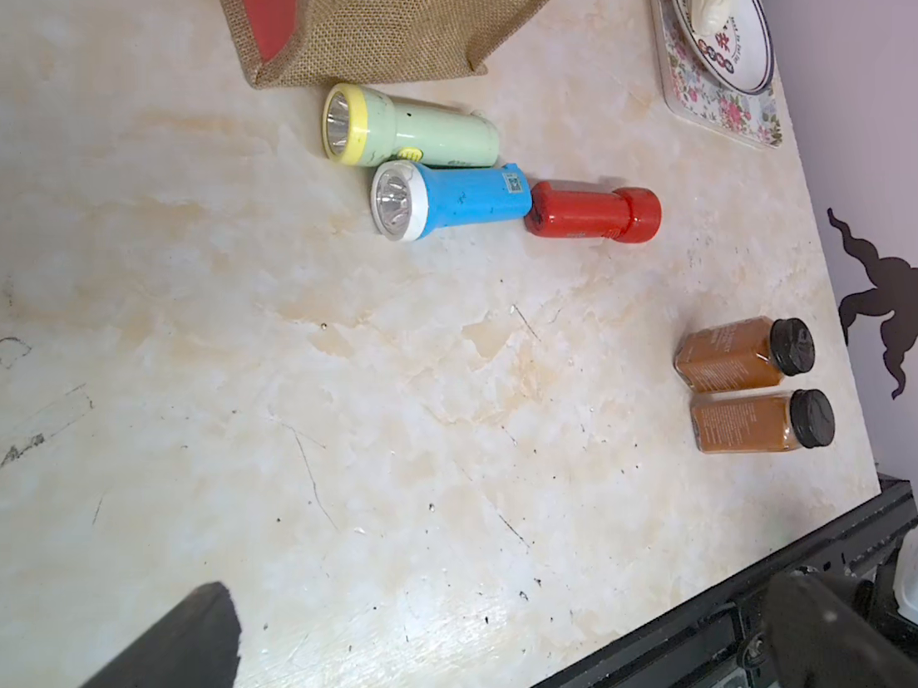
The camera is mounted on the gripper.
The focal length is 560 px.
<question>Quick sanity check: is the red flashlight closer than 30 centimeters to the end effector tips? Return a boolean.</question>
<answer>False</answer>
